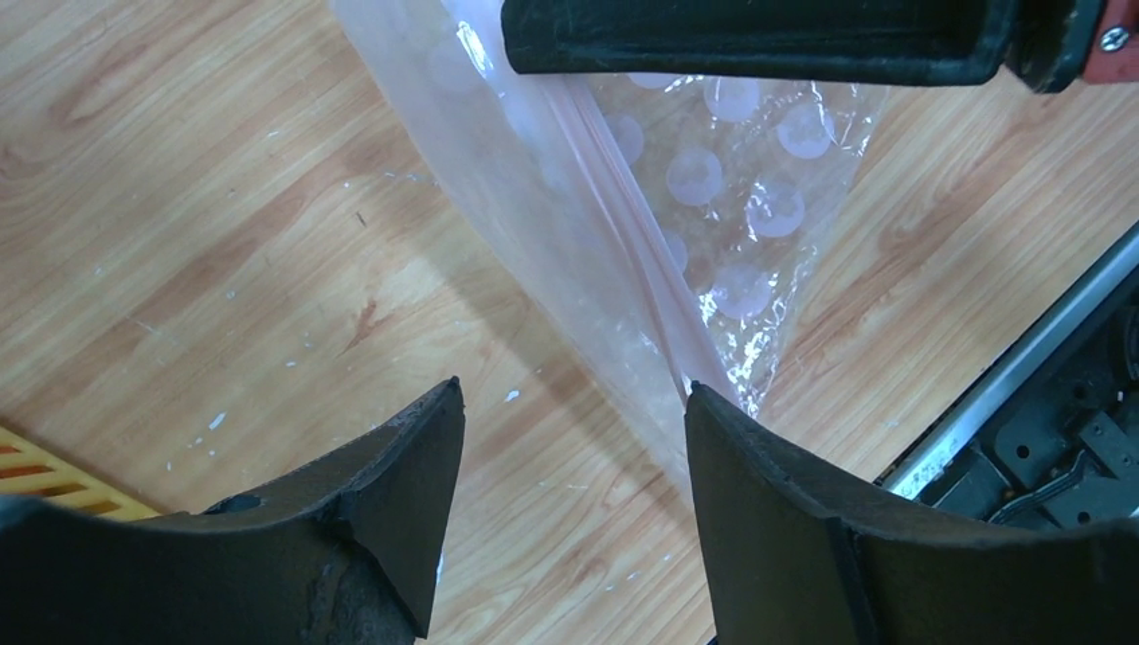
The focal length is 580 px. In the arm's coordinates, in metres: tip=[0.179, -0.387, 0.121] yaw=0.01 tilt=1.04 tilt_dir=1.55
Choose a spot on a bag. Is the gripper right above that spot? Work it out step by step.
Bag: pixel (699, 175)
Spot straight below the gripper: (561, 404)
Gap right in the picture: about 0.062 m
Gap up in the picture: about 0.106 m
Picture right, in the arm's axes = (cos(yaw), sin(yaw)) = (cos(0.01), sin(0.01)) = (1.000, 0.010)
Picture up, in the arm's axes = (-sin(yaw), cos(yaw)) = (-0.010, 1.000)
Move = gap right * picture right + gap up * picture up = 0.062 * (1.000, 0.010) + 0.106 * (-0.010, 1.000) = (0.061, 0.107) m
New position = tip + move = (0.179, -0.387) + (0.061, 0.107) = (0.240, -0.280) m
Distance to move = sqrt(0.061^2 + 0.107^2) = 0.123 m
Lined up (within 0.02 m)? 0.123 >= 0.02, so no
